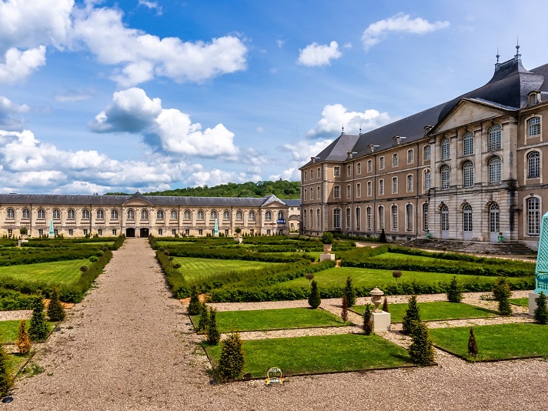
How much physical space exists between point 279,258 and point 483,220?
791 inches

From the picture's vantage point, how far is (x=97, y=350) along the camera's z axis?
38.5 ft

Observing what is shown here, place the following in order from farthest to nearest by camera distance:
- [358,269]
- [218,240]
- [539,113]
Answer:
1. [218,240]
2. [539,113]
3. [358,269]

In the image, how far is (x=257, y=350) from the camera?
1149cm

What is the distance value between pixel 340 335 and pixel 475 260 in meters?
18.9

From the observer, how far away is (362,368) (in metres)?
10.3

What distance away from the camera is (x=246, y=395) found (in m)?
8.85

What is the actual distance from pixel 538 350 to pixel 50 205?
76385 millimetres

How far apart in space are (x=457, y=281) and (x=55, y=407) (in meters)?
18.4

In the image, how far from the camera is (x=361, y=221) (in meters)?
62.8

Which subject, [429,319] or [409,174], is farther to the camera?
[409,174]

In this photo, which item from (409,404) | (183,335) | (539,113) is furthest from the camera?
(539,113)

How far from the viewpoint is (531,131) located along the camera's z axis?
36.4m

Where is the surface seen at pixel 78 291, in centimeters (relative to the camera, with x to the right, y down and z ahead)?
(-799, 352, 1851)

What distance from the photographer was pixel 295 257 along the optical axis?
32.4 meters

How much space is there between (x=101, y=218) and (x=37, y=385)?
70578 mm

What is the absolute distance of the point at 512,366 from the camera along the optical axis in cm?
1041

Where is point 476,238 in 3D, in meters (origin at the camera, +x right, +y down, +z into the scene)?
(18.39, 2.97, 40.81)

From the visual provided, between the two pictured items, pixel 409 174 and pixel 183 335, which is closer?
pixel 183 335

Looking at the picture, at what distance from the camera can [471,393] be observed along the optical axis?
8.87m

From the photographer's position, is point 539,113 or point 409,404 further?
point 539,113

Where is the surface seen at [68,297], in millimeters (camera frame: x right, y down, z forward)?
(-8180, 3672, 18030)

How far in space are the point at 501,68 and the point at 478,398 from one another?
43.8 m
